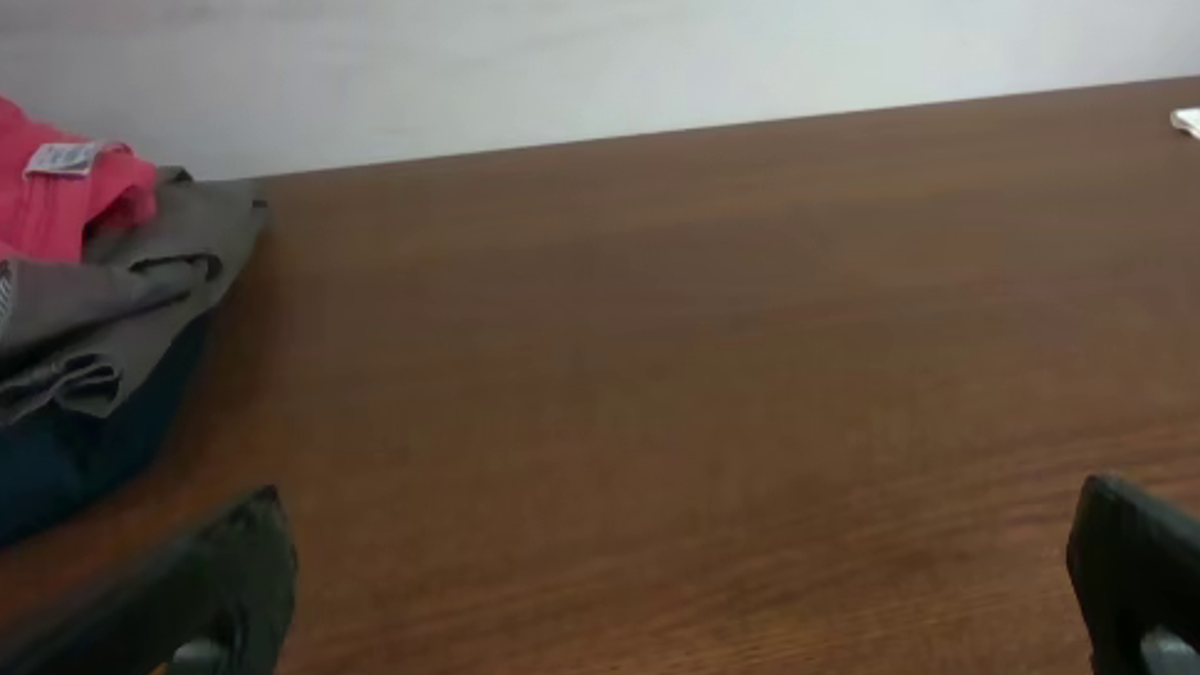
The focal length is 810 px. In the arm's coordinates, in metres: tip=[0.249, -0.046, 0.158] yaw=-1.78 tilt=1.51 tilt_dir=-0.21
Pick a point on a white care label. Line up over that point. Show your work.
White care label: at (60, 159)
Spot straight below the gripper: below the image
Offset right in the image ≈ -0.297 m
Offset up in the image ≈ 0.277 m
Image right, in the arm's axes = (cos(yaw), sin(yaw)) = (cos(-1.78), sin(-1.78)) = (-0.208, -0.978)
Image up, in the arm's axes = (-sin(yaw), cos(yaw)) = (0.978, -0.208)
Move = offset right * image right + offset up * image up = -0.297 * (-0.208, -0.978) + 0.277 * (0.978, -0.208) = (0.333, 0.233) m
Target = tip + move = (0.249, -0.046) + (0.333, 0.233) = (0.582, 0.187) m
Distance to move = sqrt(0.333^2 + 0.233^2) = 0.406 m
Already lined up (within 0.02 m)? 0.406 >= 0.02, so no
